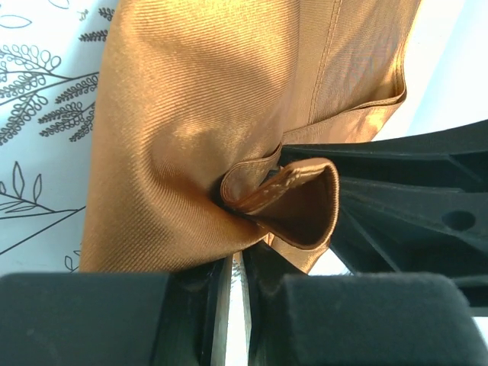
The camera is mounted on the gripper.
Find: distance between gripper tips and the cloth at (210, 83). [centimeters]
~7.5 centimeters
